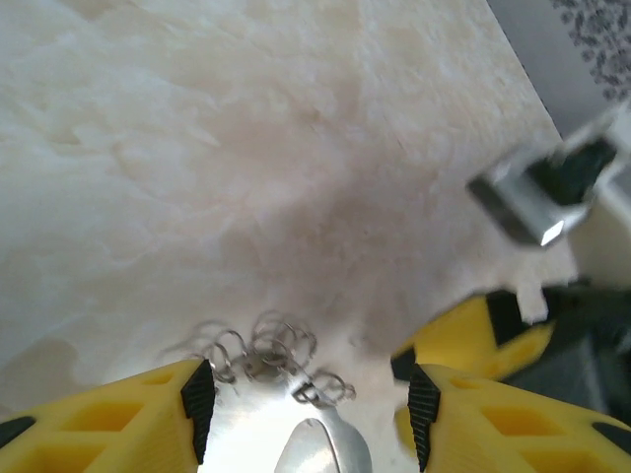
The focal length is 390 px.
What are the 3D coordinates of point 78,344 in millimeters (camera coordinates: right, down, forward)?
(-96, 43, 159)

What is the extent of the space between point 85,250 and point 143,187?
1.64 inches

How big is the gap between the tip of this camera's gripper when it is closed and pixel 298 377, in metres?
0.119

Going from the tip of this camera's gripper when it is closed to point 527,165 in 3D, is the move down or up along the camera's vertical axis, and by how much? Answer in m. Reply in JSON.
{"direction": "up", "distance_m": 0.063}

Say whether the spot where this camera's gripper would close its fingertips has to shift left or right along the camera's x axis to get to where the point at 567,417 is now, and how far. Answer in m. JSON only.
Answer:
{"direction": "right", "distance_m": 0.043}

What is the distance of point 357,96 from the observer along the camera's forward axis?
0.994 ft

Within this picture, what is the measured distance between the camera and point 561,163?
14.4 centimetres

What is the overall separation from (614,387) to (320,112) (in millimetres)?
226

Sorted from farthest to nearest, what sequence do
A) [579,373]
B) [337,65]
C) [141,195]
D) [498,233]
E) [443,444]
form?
[498,233] > [337,65] > [141,195] > [579,373] > [443,444]

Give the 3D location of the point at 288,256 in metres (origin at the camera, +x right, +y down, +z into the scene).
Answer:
(-0.012, 0.010, 0.226)

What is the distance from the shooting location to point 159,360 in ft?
0.569

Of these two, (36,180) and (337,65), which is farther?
(337,65)

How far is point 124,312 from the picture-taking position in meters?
0.172

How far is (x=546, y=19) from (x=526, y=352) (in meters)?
0.599

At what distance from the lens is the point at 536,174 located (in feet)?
0.488

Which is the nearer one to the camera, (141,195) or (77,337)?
(77,337)

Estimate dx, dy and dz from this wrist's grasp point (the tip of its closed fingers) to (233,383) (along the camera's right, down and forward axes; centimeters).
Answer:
(-3.7, 3.5, 9.3)

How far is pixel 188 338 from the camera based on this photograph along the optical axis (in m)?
0.183

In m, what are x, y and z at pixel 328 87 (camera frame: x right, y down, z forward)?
(0.015, -0.114, 0.289)

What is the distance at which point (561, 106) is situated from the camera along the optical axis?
55.8 cm

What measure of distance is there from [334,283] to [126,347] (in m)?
0.119

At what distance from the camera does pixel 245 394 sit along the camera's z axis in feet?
0.619

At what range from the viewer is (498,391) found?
0.246 feet

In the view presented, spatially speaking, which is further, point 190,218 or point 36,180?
point 190,218

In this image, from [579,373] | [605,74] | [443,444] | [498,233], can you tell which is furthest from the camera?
[605,74]

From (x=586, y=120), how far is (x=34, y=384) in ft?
2.210

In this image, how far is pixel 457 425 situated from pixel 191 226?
0.164 metres
